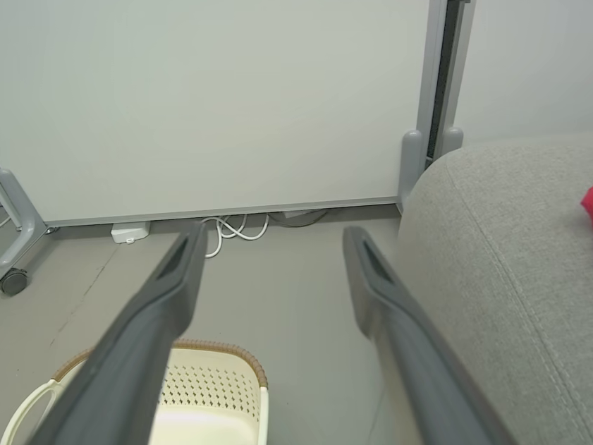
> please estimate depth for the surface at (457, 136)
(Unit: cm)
71.1 centimeters or so.
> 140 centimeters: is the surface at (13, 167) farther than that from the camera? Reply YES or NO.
NO.
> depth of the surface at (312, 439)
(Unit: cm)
49.2 centimeters, roughly.
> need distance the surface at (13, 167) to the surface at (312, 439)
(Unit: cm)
That's roughly 86.4 centimeters.
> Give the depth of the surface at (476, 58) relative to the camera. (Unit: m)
It's about 0.622 meters away.
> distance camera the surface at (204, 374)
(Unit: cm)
About 47.6 centimeters from the camera.
